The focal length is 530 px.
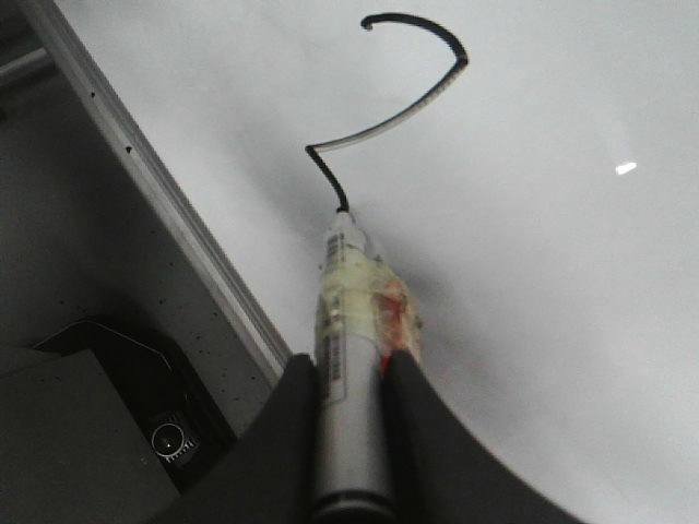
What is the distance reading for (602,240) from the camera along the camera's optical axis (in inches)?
6.24

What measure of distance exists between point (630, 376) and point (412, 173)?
0.307 ft

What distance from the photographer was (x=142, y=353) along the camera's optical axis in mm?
946

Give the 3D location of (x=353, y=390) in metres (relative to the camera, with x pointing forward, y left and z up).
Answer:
(0.099, 0.000, -0.026)

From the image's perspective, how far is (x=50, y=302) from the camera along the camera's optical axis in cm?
109.6

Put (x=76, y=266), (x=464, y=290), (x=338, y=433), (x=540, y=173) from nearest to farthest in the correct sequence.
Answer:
(x=338, y=433) < (x=540, y=173) < (x=464, y=290) < (x=76, y=266)

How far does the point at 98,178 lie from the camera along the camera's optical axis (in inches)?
45.50

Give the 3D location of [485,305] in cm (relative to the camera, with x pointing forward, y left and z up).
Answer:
(18.2, -4.5, -1.9)

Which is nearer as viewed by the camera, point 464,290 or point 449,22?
point 449,22

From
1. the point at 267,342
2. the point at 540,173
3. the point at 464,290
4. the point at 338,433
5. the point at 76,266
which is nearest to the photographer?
the point at 338,433

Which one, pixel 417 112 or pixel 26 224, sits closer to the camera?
pixel 417 112

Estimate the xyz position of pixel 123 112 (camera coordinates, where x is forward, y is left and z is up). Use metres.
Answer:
(0.252, 0.108, 0.064)

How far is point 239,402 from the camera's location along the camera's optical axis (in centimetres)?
108.9

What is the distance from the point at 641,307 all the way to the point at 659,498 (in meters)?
0.064

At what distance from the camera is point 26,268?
1.105 meters

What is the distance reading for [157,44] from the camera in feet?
0.752

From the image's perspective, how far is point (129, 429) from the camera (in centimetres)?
81.7

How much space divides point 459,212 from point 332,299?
2.66 inches

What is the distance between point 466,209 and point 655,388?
0.256ft

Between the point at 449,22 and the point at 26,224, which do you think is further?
the point at 26,224

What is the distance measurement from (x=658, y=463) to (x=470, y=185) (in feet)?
0.342

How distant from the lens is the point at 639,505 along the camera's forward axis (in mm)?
174

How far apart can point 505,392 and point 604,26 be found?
0.388 feet
